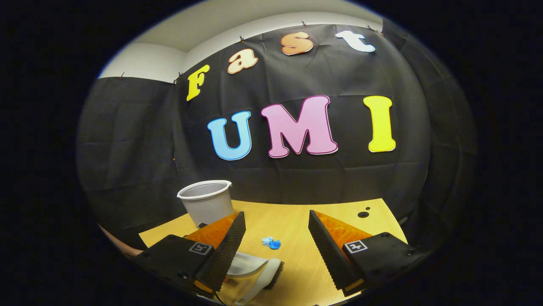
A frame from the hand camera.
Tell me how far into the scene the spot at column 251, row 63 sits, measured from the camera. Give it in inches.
24.7 inches
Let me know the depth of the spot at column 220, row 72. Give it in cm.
71.7 centimeters
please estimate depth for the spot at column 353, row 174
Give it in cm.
53.7 centimeters
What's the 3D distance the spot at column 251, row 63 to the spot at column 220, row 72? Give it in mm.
251 millimeters
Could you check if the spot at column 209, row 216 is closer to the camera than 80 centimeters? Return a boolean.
true
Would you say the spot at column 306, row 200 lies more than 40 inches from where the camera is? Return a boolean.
false
